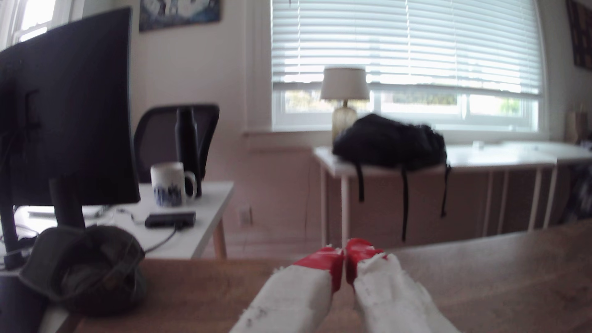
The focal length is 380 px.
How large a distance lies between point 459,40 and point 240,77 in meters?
1.079

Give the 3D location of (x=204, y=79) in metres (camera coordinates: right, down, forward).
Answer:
(-0.483, -0.435, 1.627)

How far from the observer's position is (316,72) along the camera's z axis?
1.669 m

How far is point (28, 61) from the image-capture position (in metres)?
0.514

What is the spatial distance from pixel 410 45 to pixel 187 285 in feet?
5.090

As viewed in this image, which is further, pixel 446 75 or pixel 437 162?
pixel 446 75

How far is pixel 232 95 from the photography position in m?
1.654

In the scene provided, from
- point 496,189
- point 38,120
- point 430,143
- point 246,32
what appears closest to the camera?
point 38,120

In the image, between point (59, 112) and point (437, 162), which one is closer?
point (59, 112)

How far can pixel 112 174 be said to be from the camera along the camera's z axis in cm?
61.4

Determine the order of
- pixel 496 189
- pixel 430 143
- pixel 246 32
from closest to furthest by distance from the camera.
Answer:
pixel 430 143 → pixel 246 32 → pixel 496 189

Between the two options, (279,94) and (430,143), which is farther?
(279,94)

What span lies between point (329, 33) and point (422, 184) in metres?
0.841

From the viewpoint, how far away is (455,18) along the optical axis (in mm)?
1628

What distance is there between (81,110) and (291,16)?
1.237 meters

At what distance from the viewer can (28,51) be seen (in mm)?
508

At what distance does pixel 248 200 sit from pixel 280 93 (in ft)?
1.707

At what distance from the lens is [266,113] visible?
1685 millimetres

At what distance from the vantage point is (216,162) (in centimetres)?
171.7

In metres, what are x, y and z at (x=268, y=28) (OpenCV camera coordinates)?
(-0.190, -0.659, 1.597)

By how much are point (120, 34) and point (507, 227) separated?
6.716 feet

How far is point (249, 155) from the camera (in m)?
1.721

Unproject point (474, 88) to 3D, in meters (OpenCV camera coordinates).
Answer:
(0.823, -0.432, 1.714)
